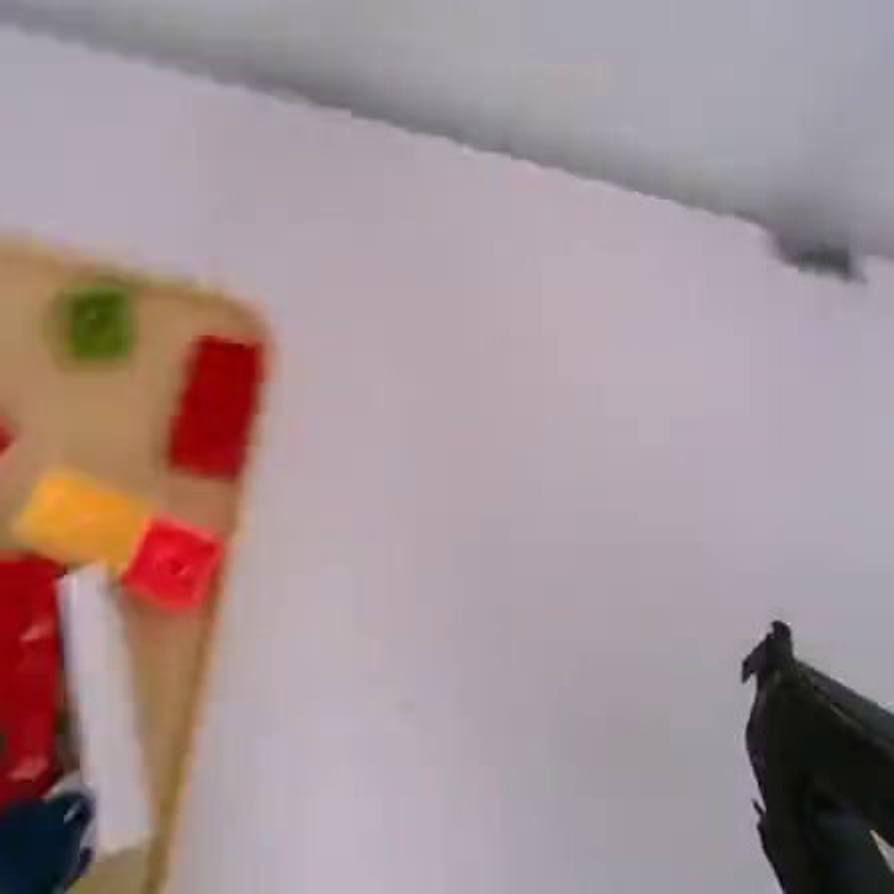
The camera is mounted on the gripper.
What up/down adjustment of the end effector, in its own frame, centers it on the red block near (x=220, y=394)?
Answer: Down: 7.4 cm
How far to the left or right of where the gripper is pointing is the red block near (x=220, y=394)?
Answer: Left: 6.9 cm
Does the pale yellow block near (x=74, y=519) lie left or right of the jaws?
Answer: Left
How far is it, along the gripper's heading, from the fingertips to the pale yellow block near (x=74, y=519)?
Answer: 19.8 cm
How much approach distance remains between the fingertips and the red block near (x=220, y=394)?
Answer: 25.9 cm
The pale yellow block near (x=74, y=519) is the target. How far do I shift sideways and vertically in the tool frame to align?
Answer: Left: 12.0 cm and down: 10.3 cm
